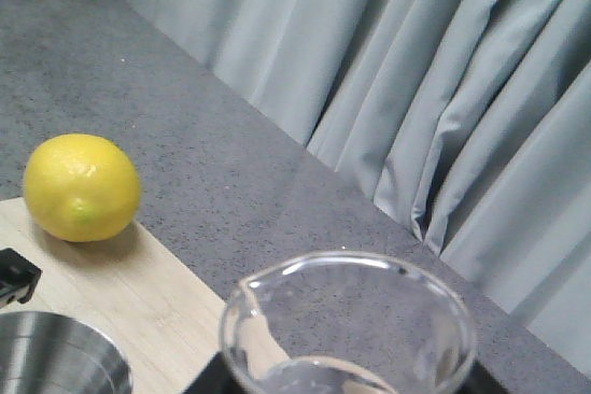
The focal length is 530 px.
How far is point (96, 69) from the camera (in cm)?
59.2
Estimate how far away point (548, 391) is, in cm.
51.9
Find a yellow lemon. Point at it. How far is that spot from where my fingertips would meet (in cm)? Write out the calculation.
Where the fingertips would meet: pixel (351, 389), depth ≈ 11.7 cm
Yellow lemon: pixel (82, 188), depth ≈ 29.8 cm
Ahead = object depth − fingertip depth = 29.8 − 11.7 = 18.1 cm
Right of the fingertips ≈ -15.0 cm
Down from the fingertips ≈ -6.4 cm
Total distance = √(ahead² + right² + down²) = √(18.1² + (-15.0)² + (-6.4)²) = 24.4 cm
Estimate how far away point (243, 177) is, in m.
0.562
